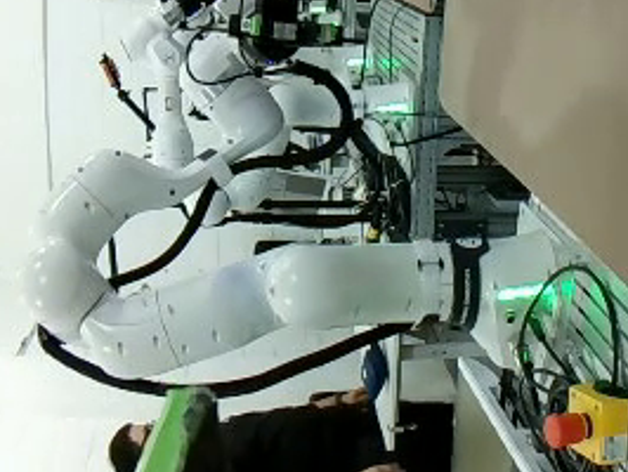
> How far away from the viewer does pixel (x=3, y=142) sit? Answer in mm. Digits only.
4612
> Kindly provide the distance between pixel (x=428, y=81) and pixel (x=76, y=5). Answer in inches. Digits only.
117.5
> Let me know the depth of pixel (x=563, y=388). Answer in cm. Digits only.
103.5
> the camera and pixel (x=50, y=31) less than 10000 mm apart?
Yes
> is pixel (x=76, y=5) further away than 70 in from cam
Yes
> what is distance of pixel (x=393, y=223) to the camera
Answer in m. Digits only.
2.429
